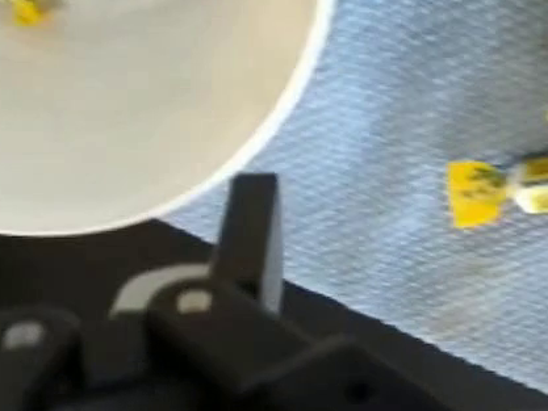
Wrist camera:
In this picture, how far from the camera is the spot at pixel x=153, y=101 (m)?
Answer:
0.272 m
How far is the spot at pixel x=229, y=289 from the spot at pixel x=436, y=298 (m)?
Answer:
0.226 m
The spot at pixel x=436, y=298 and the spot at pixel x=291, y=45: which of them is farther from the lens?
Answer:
the spot at pixel x=436, y=298
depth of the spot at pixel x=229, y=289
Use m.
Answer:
0.121 m
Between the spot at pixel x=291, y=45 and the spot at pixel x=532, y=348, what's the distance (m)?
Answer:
0.181 m
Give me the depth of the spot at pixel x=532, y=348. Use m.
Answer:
0.344 m
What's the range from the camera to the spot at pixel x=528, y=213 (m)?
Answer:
0.309 m
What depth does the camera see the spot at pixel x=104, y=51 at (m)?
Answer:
0.280 m
